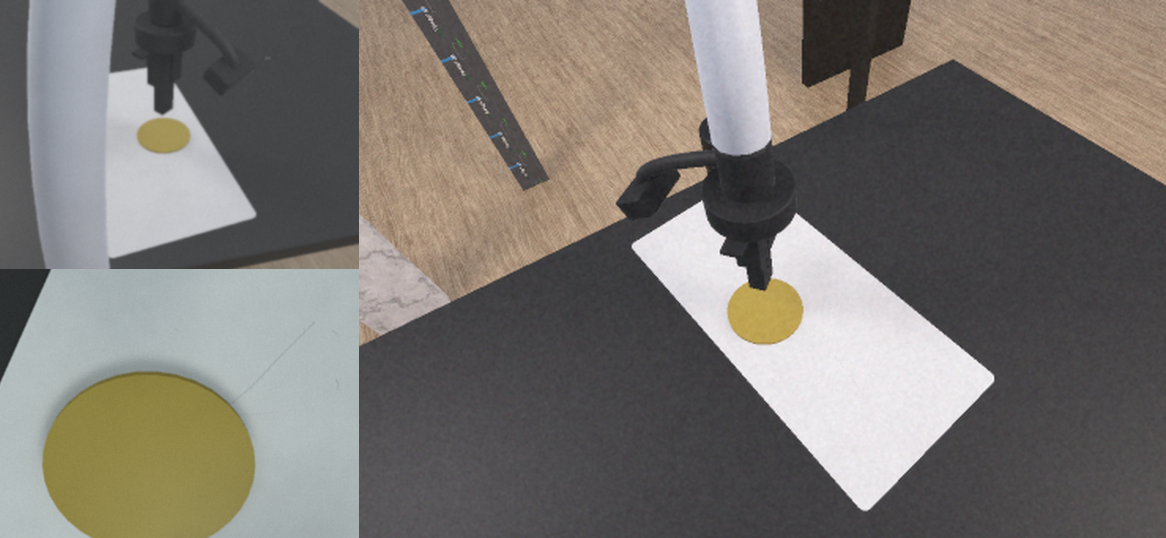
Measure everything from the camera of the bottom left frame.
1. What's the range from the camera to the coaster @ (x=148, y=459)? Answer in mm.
~183 mm
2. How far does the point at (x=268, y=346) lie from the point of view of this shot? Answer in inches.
~6.7 in
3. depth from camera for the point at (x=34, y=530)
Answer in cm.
~20.2 cm
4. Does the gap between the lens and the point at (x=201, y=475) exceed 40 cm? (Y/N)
N
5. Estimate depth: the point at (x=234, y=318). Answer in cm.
~16.3 cm
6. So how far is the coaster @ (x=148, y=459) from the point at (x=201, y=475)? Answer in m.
~0.024 m
